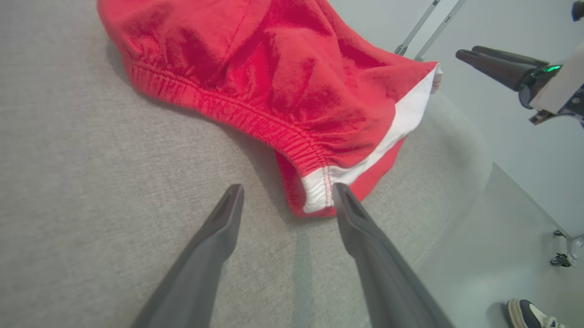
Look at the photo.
Is the point at <231, 286> further away from the camera than the point at <227, 55>?
no
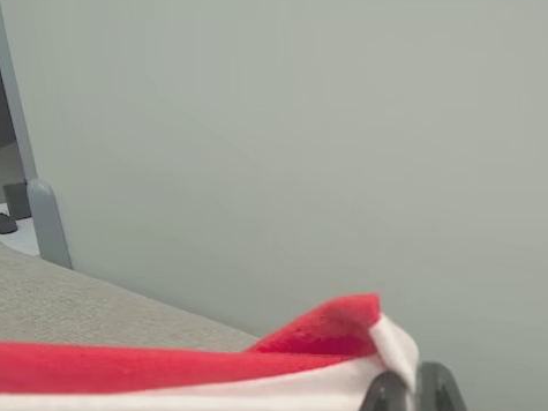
Is the point at <2, 10> further away from the camera than the pale partition near <474, 81>?
yes
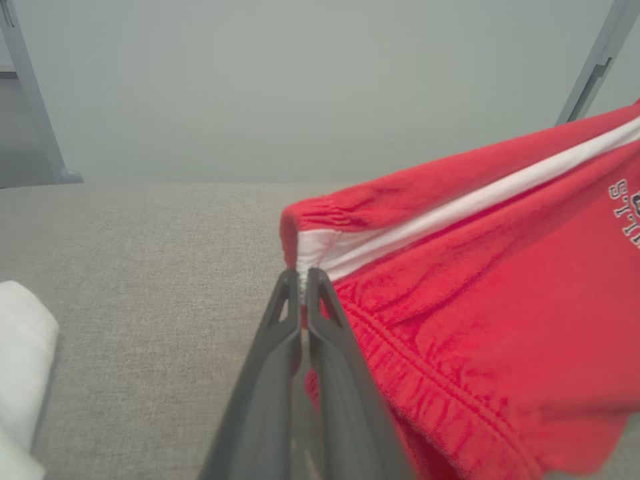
Is the point at <239, 86> further away from the camera than the point at <567, 181>?
yes
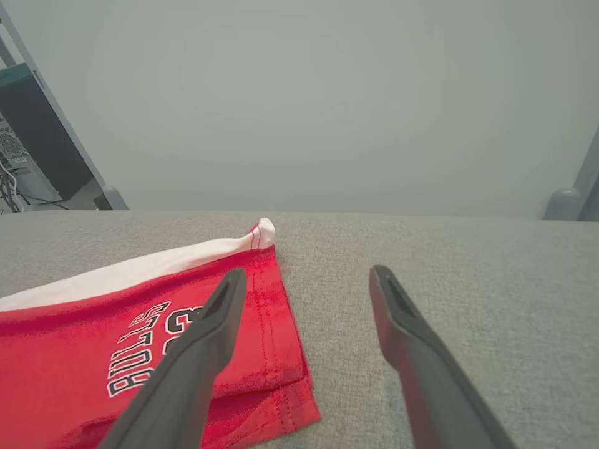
Is the point at <336, 144> further away from the camera than the point at <186, 396>?
yes
